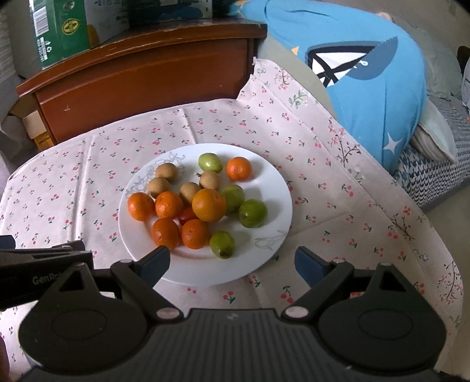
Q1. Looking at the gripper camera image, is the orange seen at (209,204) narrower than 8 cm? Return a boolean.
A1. true

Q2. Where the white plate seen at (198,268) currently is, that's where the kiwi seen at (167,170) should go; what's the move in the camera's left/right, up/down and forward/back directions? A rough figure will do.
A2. 5 cm right, 10 cm down, 6 cm back

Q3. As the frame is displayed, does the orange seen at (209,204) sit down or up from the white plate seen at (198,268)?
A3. up

